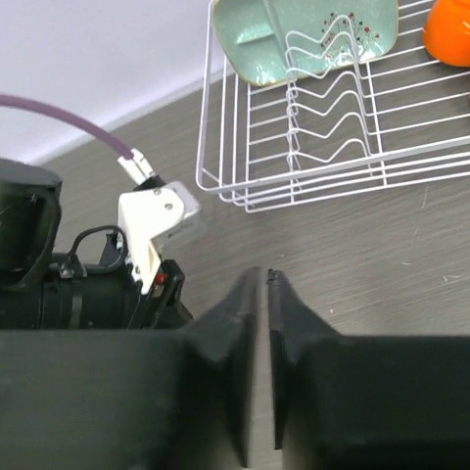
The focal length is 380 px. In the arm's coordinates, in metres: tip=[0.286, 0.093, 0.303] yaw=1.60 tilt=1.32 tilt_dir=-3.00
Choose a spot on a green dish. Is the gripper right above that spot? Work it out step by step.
Green dish: at (251, 28)
Going straight down, the gripper lands at: (376, 358)
Error right in the image ≈ -0.095 m
Error up in the image ≈ 0.395 m
Image right, in the arm's axes = (cos(yaw), sin(yaw)) = (cos(1.60), sin(1.60)) = (-0.029, 1.000)
Image up, in the arm's axes = (-sin(yaw), cos(yaw)) = (-1.000, -0.029)
Move = error right × image right + error up × image up = -0.095 × (-0.029, 1.000) + 0.395 × (-1.000, -0.029) = (-0.392, -0.106) m
Target = tip + move = (0.286, 0.093) + (-0.392, -0.106) = (-0.106, -0.013) m
Length of the move = √((-0.392)² + (-0.106)²) = 0.406 m
Lined up (within 0.02 m)? 0.406 ≥ 0.02, so no
